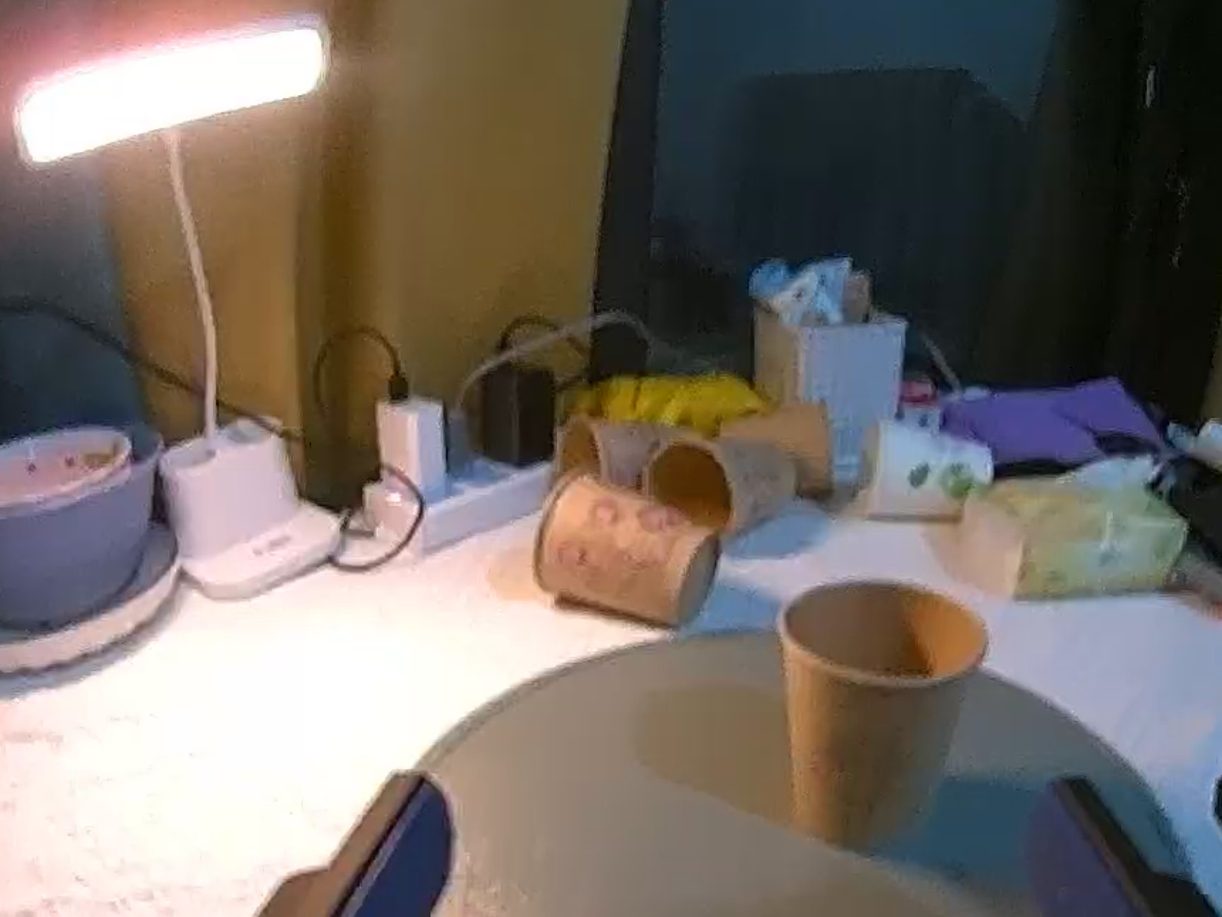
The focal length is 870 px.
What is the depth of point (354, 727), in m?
0.362
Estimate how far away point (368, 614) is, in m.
0.456
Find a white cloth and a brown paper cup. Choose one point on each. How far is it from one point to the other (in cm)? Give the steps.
White cloth: at (46, 833), depth ≈ 26.0 cm
Brown paper cup: at (867, 737), depth ≈ 28.3 cm
Gap in the image plane ≈ 32.9 cm
Depth gap = 28.3 − 26.0 = 2.3 cm
Distance = √(gap in the image plane² + depth gap²) = √(32.9² + 2.3²) = 33.0 cm
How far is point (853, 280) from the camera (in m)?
0.660
